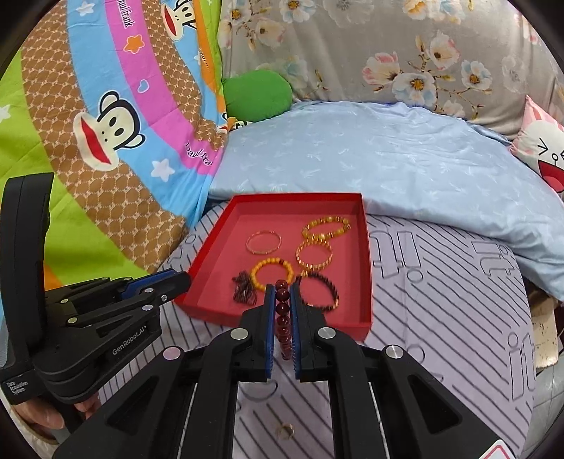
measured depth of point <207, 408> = 4 cm
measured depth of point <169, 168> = 46 cm
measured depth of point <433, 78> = 60 cm
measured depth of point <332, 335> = 7 cm
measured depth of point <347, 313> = 25 cm
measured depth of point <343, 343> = 7 cm
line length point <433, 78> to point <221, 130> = 95 cm
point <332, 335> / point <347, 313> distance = 20 cm
